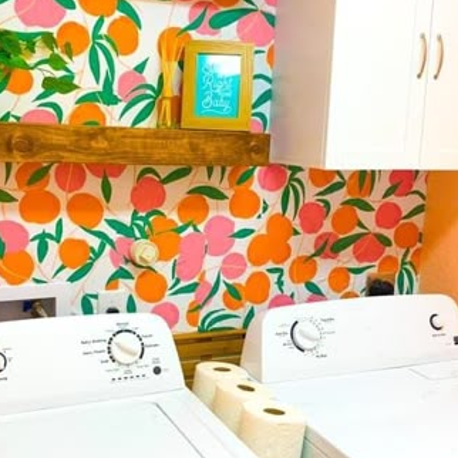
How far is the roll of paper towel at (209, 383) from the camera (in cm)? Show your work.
Edges: (197, 397), (237, 365)
Actual size ≈ 13.1 cm
Apparent size = √((237 - 197)² + (397 - 365)²) = 51 px
Focal length ≈ 700 px
Distance from the camera = focal length · actual size / apparent size = 700 · 13.1 / 51 = 179.8 cm
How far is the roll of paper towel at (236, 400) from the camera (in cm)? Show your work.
Edges: (252, 380), (219, 419)
Actual size ≈ 12.0 cm
Apparent size = √((252 - 219)² + (419 - 380)²) = 51 px
Distance from the camera = focal length · actual size / apparent size = 700 · 12.0 / 51 = 164.7 cm
